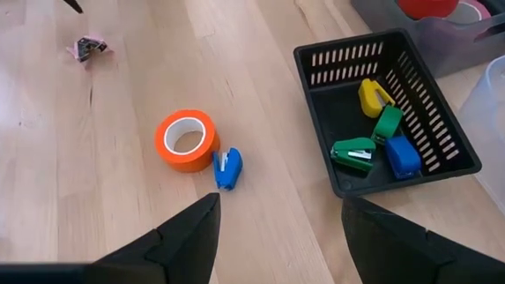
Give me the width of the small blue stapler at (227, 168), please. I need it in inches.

1.1 inches

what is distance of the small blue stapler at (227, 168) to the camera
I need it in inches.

10.7 inches

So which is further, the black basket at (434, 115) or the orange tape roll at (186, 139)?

The orange tape roll

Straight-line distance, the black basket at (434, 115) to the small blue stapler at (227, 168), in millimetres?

189 millimetres

